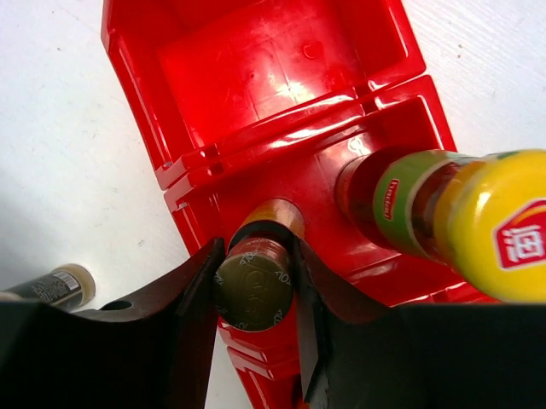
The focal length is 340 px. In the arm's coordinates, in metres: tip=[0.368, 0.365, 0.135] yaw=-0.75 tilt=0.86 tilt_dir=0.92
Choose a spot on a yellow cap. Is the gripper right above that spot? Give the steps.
Yellow cap: pixel (490, 215)
Where the gripper would land: (259, 246)
Offset right in the picture ≈ 0.059 m
Offset up in the picture ≈ 0.018 m
Picture right, in the arm's axes = (cos(yaw), sin(yaw)) = (cos(-0.75), sin(-0.75)) = (0.732, -0.682)
Picture up, in the arm's axes = (-sin(yaw), cos(yaw)) = (0.682, 0.732)
Move = offset right · picture right + offset up · picture up = 0.059 · (0.732, -0.682) + 0.018 · (0.682, 0.732) = (0.055, -0.027) m
Goal = tip + move = (0.368, 0.365) + (0.055, -0.027) = (0.423, 0.338) m
Distance to move = √(0.055² + (-0.027)²) = 0.061 m
Lined up (within 0.02 m)? 0.061 ≥ 0.02, so no
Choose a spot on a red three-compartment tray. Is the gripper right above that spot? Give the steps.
Red three-compartment tray: pixel (257, 95)
Where the gripper would land: (259, 246)
Offset right in the picture ≈ -0.019 m
Offset up in the picture ≈ 0.100 m
Picture right, in the arm's axes = (cos(yaw), sin(yaw)) = (cos(-0.75), sin(-0.75)) = (0.732, -0.682)
Picture up, in the arm's axes = (-sin(yaw), cos(yaw)) = (0.682, 0.732)
Move = offset right · picture right + offset up · picture up = -0.019 · (0.732, -0.682) + 0.100 · (0.682, 0.732) = (0.054, 0.086) m
Goal = tip + move = (0.368, 0.365) + (0.054, 0.086) = (0.422, 0.451) m
Distance to move = √(0.054² + 0.086²) = 0.102 m
Lined up (within 0.02 m)? 0.102 ≥ 0.02, so no
